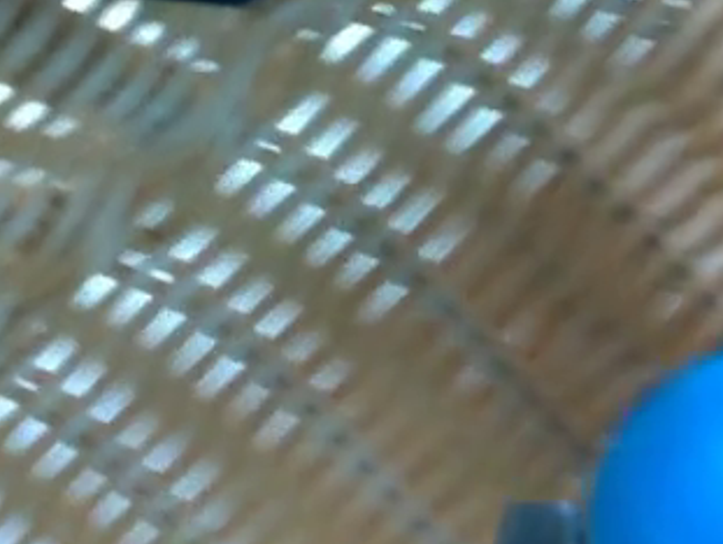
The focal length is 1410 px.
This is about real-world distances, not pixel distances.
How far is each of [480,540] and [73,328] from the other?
6.6cm

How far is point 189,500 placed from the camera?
0.205 meters

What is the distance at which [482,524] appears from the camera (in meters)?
0.194

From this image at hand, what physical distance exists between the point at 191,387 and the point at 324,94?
0.046m

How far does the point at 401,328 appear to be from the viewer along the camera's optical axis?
0.651ft

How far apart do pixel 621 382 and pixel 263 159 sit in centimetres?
6.0

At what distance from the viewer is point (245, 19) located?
0.199m

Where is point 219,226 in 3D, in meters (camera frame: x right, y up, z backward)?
(-0.020, 0.007, -0.206)

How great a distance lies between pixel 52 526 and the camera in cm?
21.0

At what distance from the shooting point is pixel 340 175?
0.663 feet

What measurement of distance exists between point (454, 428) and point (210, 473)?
0.036 metres

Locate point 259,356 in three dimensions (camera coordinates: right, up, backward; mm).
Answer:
(-14, -12, -204)

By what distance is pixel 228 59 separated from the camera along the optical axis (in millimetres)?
201

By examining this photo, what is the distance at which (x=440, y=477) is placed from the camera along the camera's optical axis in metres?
0.196

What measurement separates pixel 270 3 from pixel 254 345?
48 mm

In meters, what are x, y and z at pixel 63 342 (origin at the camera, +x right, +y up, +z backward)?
(-0.042, -0.010, -0.211)

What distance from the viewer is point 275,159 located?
204 mm
